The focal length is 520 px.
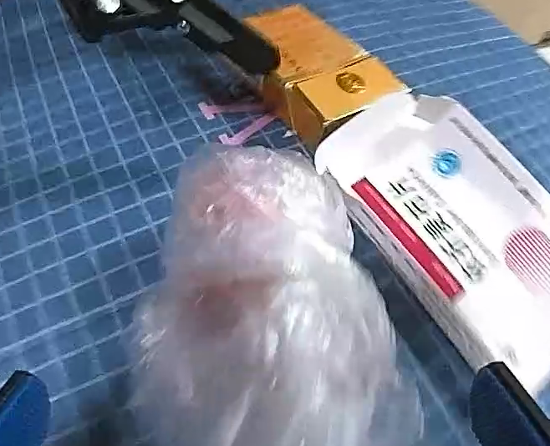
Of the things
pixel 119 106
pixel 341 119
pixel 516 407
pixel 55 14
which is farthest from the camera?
pixel 55 14

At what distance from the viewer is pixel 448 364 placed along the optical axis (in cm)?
17.9

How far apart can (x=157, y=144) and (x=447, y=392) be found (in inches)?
6.33

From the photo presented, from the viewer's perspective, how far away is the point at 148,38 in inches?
10.86

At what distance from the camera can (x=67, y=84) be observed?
247 mm

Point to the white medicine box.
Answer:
(465, 242)

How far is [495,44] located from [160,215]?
0.266 m

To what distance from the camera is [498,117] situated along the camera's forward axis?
0.893 ft

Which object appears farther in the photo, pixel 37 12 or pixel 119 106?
pixel 37 12

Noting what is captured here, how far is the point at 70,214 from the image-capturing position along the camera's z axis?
0.199 meters

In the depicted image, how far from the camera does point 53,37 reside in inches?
10.73

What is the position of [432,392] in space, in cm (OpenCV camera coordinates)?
(5.7, 6.1, 17.2)

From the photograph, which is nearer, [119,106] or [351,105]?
[351,105]

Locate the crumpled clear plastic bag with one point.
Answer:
[267, 352]

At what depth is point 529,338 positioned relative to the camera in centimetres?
16.5

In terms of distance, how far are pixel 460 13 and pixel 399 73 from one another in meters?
0.117

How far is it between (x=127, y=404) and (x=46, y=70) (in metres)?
0.189

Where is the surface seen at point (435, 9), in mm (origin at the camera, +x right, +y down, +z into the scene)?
(119, -158, 342)

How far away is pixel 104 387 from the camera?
0.159 meters
